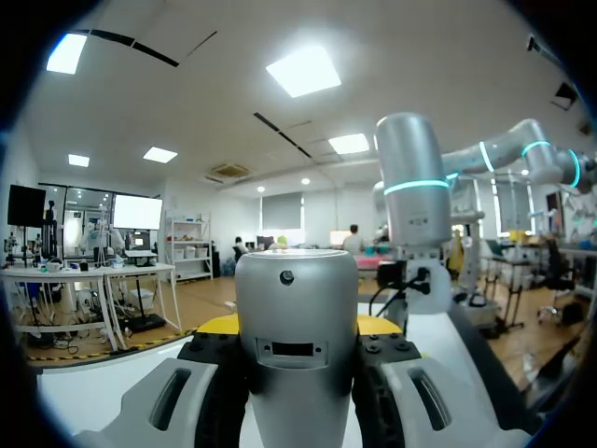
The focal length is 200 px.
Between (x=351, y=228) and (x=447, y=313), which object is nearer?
(x=447, y=313)

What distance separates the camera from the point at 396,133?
22.3cm

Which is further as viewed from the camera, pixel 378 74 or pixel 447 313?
pixel 378 74

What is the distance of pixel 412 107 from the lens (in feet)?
6.347

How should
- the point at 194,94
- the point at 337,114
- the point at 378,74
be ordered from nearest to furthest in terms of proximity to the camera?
the point at 378,74, the point at 194,94, the point at 337,114

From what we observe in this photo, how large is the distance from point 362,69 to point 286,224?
445.7 centimetres

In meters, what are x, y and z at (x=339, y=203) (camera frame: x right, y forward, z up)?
(0.953, 5.131, 0.706)

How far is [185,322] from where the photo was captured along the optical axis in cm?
190.7

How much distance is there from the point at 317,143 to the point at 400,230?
3326 millimetres

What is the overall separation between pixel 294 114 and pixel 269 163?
5.979 feet

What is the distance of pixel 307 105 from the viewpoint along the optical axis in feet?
6.950

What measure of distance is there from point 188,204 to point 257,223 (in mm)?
2311

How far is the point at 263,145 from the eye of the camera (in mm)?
3152

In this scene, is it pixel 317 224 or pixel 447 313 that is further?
pixel 317 224

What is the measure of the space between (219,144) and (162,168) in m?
1.794

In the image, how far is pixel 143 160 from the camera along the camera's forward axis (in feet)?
9.189

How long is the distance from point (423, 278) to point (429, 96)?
2616 mm

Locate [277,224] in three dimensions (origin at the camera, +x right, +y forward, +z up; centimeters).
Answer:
(-72.3, 560.1, 17.7)

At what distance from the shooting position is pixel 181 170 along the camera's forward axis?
375.0cm

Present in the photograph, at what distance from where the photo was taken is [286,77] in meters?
1.510

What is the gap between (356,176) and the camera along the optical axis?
4565 millimetres

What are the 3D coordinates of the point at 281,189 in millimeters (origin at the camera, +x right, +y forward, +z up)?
(-607, 5438, 1140)

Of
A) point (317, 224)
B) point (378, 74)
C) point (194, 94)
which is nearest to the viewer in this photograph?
point (378, 74)
